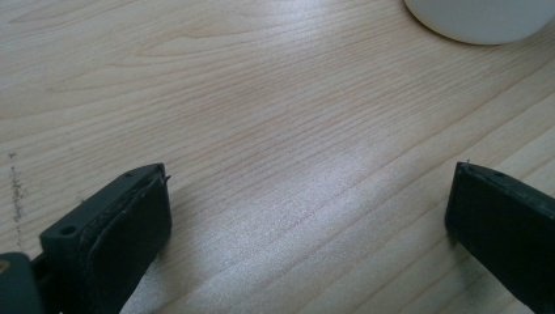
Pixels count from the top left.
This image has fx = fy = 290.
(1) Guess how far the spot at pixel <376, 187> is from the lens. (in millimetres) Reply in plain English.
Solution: From where the picture was taken, the spot at pixel <376, 187> is about 113 millimeters away.
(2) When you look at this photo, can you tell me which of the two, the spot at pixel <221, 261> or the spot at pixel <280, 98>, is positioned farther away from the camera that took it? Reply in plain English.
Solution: In this photo, of the spot at pixel <221, 261> and the spot at pixel <280, 98>, the more distant one is the spot at pixel <280, 98>.
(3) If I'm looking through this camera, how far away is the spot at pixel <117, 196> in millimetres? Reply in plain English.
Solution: Seen from the camera, the spot at pixel <117, 196> lies at a depth of 66 millimeters.
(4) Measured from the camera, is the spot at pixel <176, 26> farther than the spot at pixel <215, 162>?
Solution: Yep.
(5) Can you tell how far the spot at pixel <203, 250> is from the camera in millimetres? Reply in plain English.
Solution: The depth of the spot at pixel <203, 250> is 101 millimeters.
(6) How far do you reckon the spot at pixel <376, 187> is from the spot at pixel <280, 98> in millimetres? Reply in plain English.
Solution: Measured in 3D, the distance from the spot at pixel <376, 187> to the spot at pixel <280, 98> is 56 millimeters.
